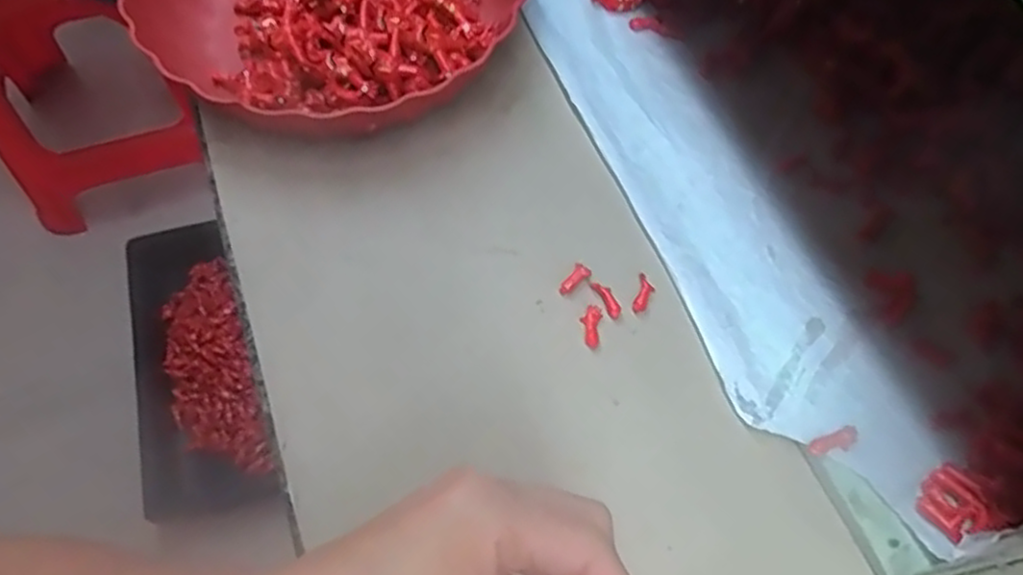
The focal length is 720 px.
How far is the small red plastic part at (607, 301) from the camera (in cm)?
39.4
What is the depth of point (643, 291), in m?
0.397
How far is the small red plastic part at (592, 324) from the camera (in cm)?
38.7
